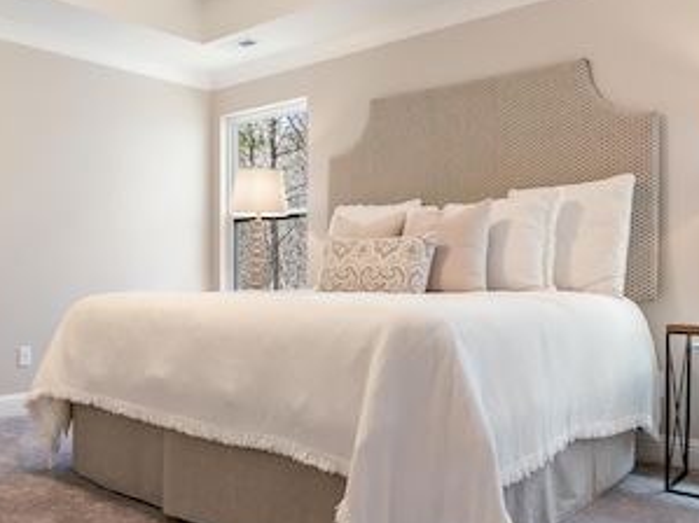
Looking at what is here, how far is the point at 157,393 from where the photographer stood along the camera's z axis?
8.07 feet

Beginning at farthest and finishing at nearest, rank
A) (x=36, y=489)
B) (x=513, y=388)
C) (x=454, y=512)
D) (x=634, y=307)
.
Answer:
1. (x=634, y=307)
2. (x=36, y=489)
3. (x=513, y=388)
4. (x=454, y=512)

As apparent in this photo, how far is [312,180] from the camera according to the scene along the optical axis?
4.86 m

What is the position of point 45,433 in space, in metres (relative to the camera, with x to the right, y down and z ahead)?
(-1.35, 0.76, 2.97)

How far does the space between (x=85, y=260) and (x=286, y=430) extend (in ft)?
10.1

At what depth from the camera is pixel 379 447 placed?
1.75 metres

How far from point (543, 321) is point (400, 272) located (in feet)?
3.09

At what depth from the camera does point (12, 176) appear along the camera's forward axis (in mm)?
4196

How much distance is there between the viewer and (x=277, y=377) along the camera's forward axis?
82.6 inches

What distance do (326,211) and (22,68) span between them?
217 cm

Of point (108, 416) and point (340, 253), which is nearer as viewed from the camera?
point (108, 416)

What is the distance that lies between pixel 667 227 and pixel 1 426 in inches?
145

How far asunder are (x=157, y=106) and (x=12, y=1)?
141 cm

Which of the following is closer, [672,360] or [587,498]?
[587,498]

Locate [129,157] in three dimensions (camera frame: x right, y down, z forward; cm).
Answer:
(-160, -75, 491)

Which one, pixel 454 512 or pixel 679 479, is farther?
pixel 679 479

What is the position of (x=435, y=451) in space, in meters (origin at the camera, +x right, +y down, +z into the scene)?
(0.21, 0.48, 1.80)

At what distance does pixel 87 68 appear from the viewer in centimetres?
463

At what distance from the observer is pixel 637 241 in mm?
3493

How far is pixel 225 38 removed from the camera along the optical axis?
4582 mm

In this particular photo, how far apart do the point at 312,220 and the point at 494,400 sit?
2.99 meters

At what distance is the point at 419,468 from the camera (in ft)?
5.87

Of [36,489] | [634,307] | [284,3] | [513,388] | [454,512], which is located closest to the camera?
[454,512]
